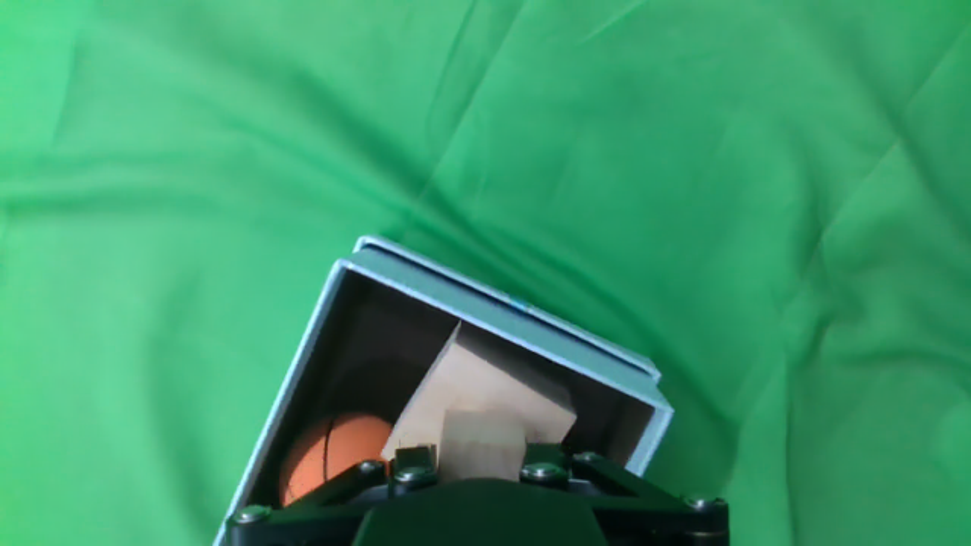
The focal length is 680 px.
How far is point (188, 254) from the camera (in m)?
0.35
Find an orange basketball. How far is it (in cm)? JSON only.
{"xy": [345, 440], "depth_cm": 29.7}
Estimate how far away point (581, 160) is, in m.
0.33
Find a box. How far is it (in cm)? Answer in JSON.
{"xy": [383, 349], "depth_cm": 34.2}
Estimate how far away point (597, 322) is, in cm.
33.6
